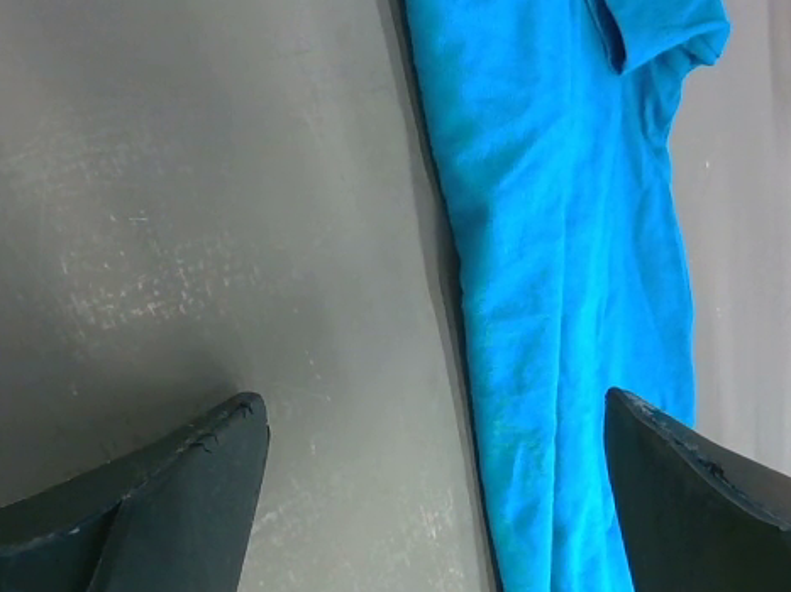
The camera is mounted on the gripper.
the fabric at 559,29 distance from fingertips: 11.4 centimeters
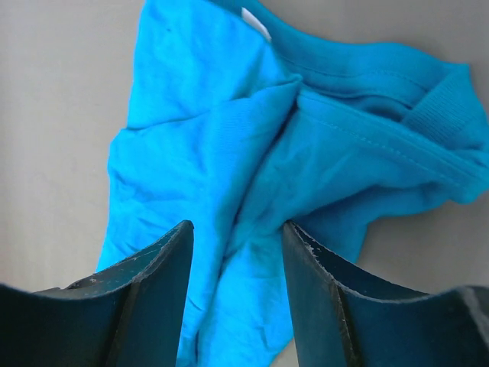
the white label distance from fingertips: 10.1 centimeters
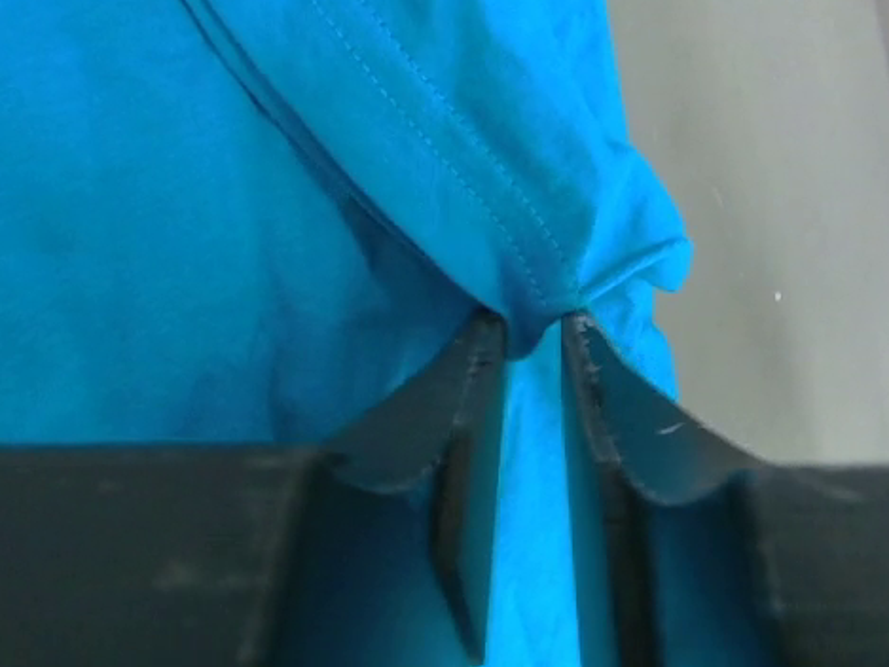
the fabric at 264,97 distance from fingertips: 6.6 centimeters
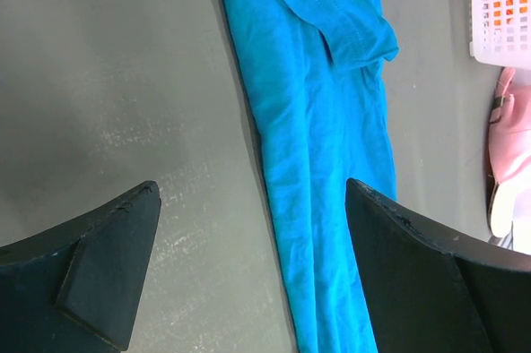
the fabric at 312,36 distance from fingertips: 11.4 centimeters
